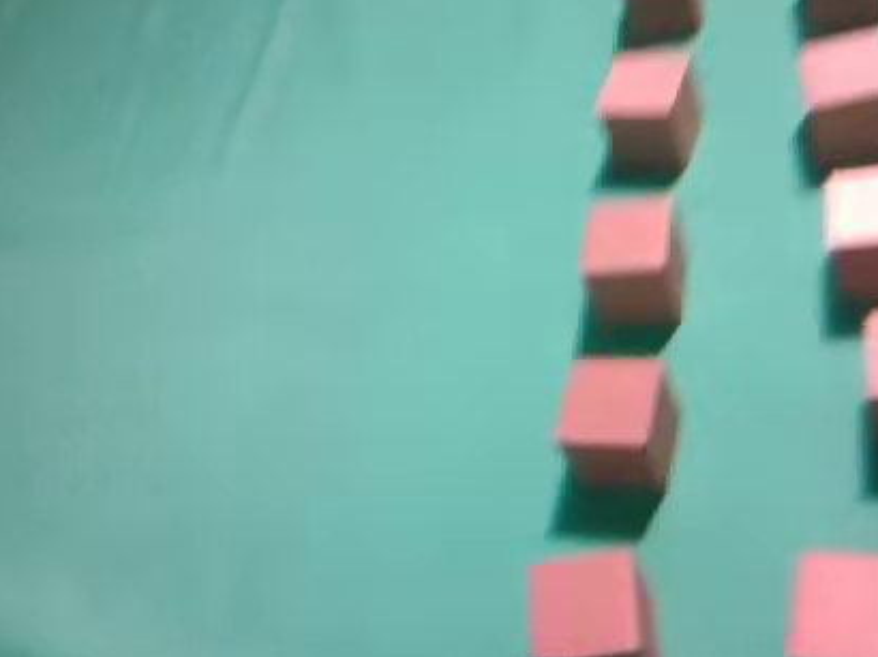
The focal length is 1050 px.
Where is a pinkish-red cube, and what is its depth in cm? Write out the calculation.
Position in the image: (632, 247)
Edge pixels: (633, 197), (633, 324)
Size in pixels = 324 - 197 = 127 px
Actual size ~ 4.3 cm
Depth = focal length * actual size / size in pixels = 1050 * 4.3 / 127 = 35.6 cm
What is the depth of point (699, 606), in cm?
30.3
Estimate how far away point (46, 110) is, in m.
0.565
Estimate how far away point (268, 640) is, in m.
0.334
